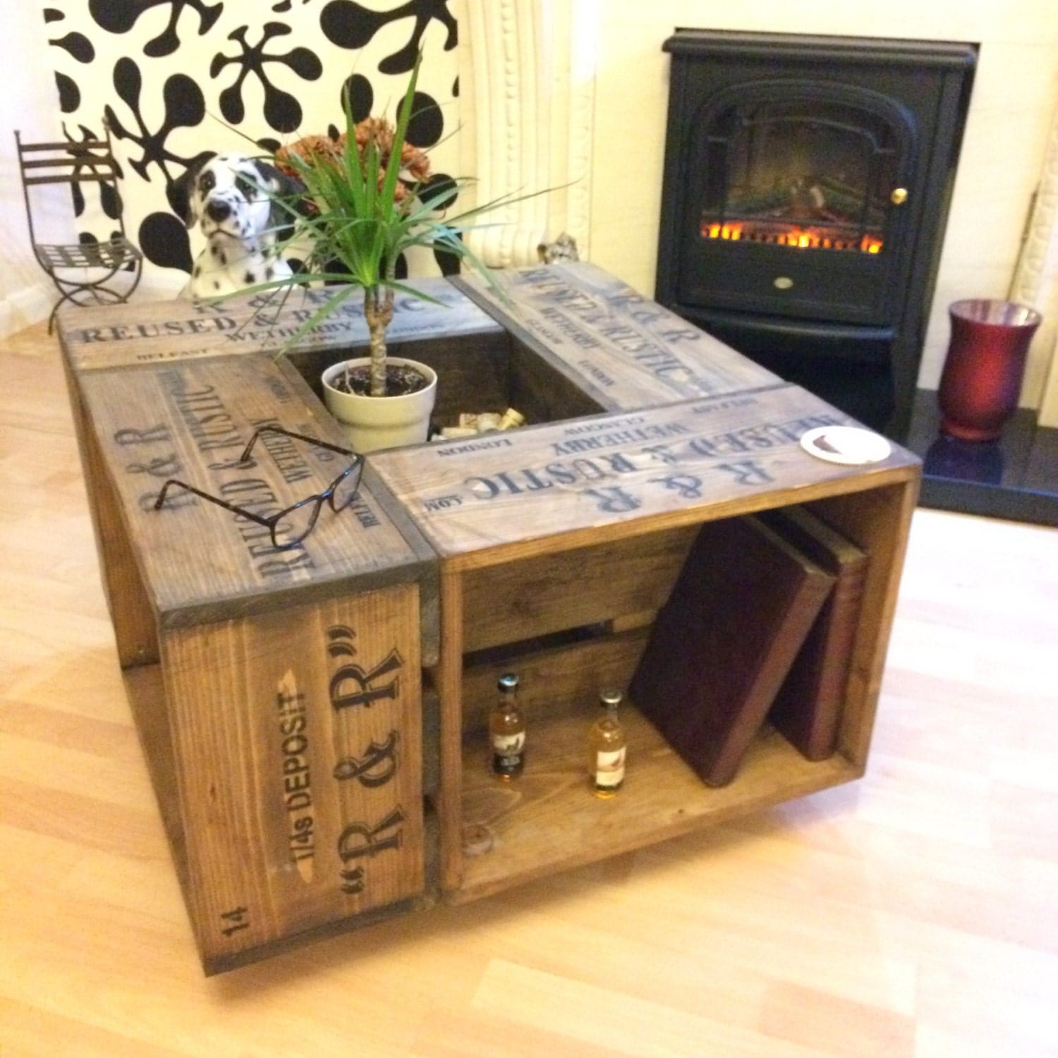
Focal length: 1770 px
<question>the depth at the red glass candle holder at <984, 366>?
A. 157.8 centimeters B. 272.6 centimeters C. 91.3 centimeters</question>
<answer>B</answer>
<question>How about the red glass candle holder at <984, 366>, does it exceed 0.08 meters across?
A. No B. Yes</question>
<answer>B</answer>
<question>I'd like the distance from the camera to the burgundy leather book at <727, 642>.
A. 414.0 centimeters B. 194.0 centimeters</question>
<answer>B</answer>
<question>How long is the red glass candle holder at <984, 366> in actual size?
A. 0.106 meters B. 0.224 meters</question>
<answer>B</answer>
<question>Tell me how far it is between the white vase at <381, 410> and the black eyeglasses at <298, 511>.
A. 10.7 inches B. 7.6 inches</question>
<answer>A</answer>
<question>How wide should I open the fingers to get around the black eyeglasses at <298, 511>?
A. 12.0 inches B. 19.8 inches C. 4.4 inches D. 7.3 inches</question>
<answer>C</answer>
